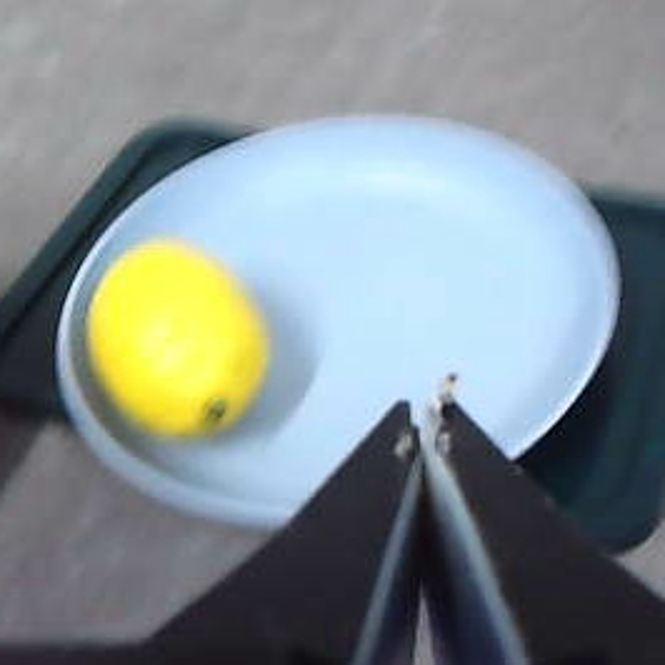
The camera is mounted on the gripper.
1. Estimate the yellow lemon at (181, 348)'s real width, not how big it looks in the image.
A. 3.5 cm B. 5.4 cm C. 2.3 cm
B. 5.4 cm
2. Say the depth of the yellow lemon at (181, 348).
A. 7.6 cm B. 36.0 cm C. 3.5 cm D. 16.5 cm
B. 36.0 cm
